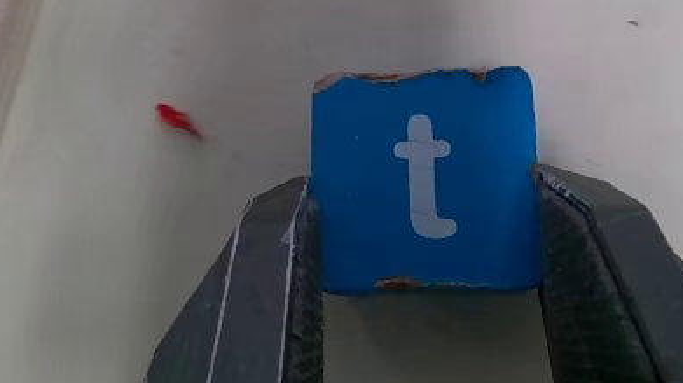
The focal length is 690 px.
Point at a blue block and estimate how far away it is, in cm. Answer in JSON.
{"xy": [421, 158], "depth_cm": 9.7}
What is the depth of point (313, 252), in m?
0.087
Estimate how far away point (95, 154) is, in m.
0.116
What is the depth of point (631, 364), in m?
0.062
